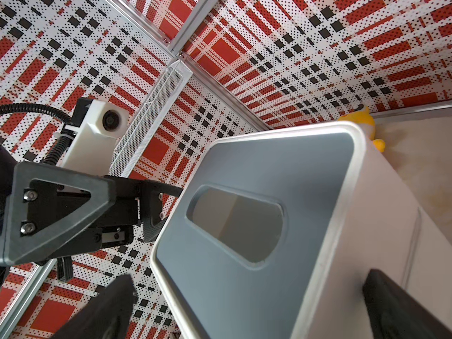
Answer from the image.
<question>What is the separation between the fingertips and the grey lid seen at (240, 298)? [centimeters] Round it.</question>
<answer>2 cm</answer>
